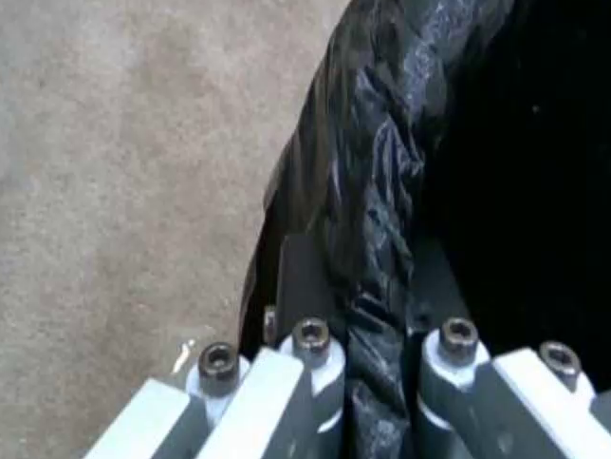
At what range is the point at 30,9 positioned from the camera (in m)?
0.52

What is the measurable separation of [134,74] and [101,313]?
0.23m

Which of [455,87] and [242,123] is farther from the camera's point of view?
[242,123]

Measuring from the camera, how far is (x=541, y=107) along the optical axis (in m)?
0.19

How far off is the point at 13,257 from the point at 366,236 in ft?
1.28

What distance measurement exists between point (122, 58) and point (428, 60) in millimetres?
497

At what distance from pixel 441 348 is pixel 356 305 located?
19 mm

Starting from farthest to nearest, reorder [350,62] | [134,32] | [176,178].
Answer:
1. [134,32]
2. [176,178]
3. [350,62]

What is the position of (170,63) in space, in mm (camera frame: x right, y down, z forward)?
(-163, -151, 564)

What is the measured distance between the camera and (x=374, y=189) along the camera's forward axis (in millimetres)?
107

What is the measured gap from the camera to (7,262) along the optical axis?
0.39 meters

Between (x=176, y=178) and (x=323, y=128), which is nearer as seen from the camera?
(x=323, y=128)

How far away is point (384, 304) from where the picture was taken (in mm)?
99

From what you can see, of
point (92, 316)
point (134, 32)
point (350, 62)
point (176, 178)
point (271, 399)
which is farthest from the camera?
point (134, 32)

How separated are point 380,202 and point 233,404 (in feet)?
0.16

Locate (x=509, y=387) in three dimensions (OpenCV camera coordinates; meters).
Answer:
(0.034, 0.020, 0.076)

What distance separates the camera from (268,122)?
589 mm

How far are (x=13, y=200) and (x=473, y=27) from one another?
0.42m

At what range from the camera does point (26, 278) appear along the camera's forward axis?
390 mm

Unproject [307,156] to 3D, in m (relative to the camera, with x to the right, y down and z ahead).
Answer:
(0.001, -0.016, 0.133)

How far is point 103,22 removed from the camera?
54.9 cm

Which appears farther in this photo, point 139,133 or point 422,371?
point 139,133

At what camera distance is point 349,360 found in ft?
0.32
